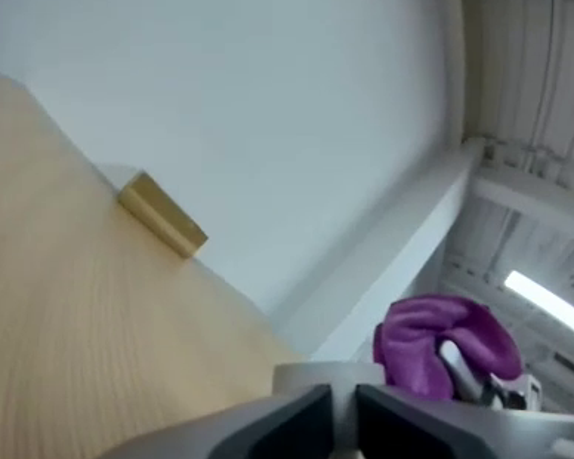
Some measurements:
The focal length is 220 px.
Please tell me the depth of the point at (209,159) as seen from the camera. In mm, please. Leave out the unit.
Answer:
670
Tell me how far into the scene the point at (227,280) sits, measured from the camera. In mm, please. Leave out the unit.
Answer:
848
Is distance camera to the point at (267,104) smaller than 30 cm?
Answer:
No.
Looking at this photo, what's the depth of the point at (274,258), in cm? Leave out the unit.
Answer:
95.5
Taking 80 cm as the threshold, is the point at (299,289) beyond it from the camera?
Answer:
Yes.
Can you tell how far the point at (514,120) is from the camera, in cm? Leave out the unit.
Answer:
113.5
